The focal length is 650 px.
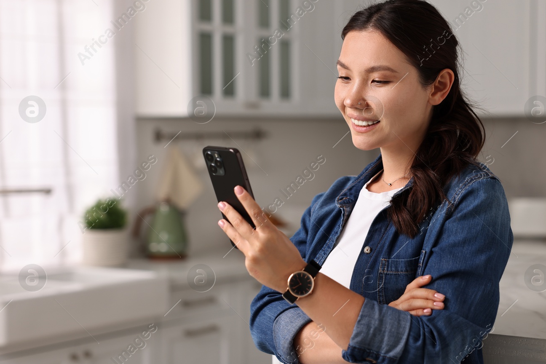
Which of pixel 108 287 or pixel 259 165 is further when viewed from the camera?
pixel 259 165

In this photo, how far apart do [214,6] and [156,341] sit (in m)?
1.45

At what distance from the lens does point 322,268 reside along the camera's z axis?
1089 mm

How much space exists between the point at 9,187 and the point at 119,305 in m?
0.68

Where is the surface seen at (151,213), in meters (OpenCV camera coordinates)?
(-0.57, 0.15, 3.02)

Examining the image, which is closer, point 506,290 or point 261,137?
point 506,290

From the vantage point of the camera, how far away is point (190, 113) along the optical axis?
9.09ft

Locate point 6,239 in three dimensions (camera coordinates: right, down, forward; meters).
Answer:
(-1.04, 0.23, 2.56)

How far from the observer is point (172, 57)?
2816mm

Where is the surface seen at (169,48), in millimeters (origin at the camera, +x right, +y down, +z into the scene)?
(-447, -579, 2823)

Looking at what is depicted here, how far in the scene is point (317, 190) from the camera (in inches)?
155

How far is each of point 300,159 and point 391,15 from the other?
9.18 feet

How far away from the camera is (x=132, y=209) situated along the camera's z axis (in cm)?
299

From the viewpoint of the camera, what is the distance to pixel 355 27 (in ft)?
3.43

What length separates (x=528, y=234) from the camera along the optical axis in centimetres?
333

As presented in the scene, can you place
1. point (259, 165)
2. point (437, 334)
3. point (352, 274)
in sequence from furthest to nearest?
point (259, 165) > point (352, 274) > point (437, 334)

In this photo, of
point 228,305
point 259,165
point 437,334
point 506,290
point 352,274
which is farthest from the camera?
point 259,165

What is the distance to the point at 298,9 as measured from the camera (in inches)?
128

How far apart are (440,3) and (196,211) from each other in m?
1.66

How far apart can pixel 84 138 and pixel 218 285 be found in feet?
2.79

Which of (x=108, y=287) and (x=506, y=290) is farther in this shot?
(x=108, y=287)

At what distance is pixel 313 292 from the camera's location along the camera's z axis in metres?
0.86

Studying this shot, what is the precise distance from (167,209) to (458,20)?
173 centimetres
